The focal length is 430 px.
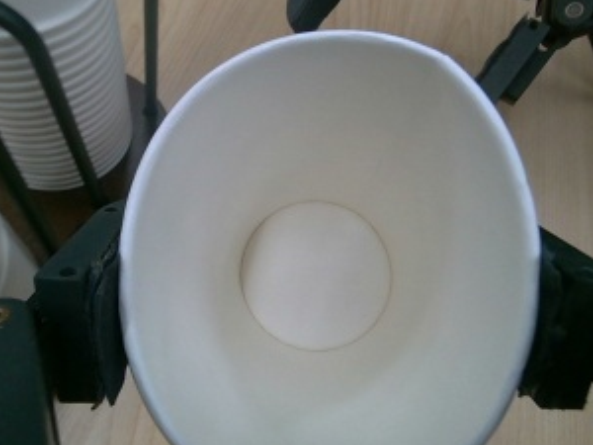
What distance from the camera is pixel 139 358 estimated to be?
0.07 metres

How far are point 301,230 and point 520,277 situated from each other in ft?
0.22

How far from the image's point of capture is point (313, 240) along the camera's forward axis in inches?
5.08

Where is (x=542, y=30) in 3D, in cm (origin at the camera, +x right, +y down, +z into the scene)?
(7.9, -6.2, 14.5)

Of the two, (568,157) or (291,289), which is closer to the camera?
(291,289)

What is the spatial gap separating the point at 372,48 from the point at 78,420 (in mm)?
185

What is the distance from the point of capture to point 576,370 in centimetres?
7.3

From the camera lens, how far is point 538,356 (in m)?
0.07

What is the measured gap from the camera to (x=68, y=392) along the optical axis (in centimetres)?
6.8

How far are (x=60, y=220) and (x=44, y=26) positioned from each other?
0.10 m

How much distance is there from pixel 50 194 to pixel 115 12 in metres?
0.10

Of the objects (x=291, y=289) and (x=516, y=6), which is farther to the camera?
(x=516, y=6)

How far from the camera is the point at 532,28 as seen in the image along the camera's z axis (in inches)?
5.74

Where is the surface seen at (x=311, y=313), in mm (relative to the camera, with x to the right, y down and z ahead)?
(4, 26, 126)

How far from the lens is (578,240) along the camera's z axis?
292mm

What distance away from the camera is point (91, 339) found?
2.55 inches

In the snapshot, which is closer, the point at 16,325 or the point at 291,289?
the point at 16,325

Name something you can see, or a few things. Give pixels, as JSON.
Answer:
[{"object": "cup", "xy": [323, 178]}]
